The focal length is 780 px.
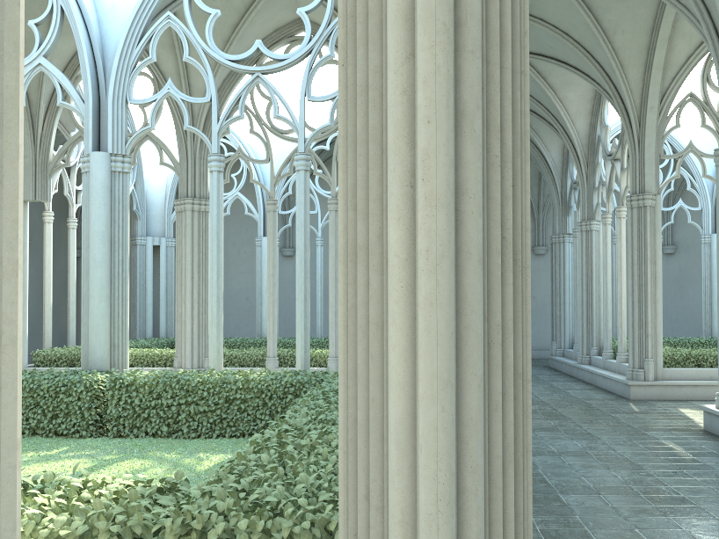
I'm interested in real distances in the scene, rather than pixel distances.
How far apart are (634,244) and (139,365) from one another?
34.5 ft

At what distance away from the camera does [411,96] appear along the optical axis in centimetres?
268

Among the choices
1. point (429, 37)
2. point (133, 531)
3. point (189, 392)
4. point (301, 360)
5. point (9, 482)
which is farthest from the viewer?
point (301, 360)

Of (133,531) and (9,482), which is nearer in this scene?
(9,482)

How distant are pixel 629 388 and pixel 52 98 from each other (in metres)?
13.2

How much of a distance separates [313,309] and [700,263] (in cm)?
1409

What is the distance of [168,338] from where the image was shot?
79.6 ft

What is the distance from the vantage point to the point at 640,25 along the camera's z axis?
14717 millimetres

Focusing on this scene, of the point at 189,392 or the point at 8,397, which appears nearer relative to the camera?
the point at 8,397

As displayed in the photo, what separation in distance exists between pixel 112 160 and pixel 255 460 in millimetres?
8039

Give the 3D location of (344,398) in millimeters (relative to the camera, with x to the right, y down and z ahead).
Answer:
(-56, 474, 2843)

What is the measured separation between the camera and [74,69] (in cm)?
1658

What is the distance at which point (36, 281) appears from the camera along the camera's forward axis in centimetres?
2630

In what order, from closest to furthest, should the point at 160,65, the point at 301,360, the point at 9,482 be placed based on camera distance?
the point at 9,482, the point at 301,360, the point at 160,65

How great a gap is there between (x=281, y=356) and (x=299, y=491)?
12.9m

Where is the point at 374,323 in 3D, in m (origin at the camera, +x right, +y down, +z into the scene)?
(0.05, 0.19, 2.75)

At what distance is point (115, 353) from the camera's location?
11434 millimetres

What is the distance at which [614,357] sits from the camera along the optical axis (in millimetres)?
18938

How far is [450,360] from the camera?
2.55 metres

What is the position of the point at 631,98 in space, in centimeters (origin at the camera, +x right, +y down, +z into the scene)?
(538, -338, 1541)

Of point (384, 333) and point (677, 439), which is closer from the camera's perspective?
point (384, 333)

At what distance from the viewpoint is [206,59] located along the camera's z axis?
11.6 meters

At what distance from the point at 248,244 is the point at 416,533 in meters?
26.8
